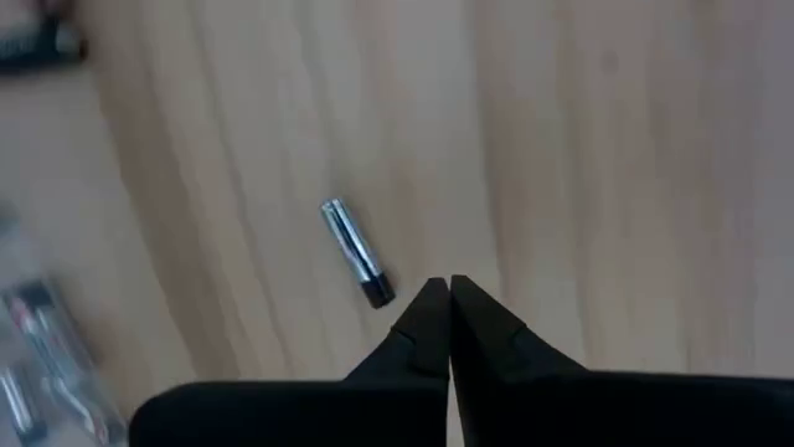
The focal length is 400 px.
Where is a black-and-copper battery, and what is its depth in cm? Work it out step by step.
Pixel: (370, 275)
Edges: (329, 200), (385, 303)
Span in the image = √((385 − 329)² + (303 − 200)²) = 117 px
Real span ≈ 4.5 cm
Depth = focal length × real span / span in the image = 400 × 4.5 / 117 = 15.4 cm
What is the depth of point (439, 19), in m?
0.13
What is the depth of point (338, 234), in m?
0.15
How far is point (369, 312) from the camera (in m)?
0.16
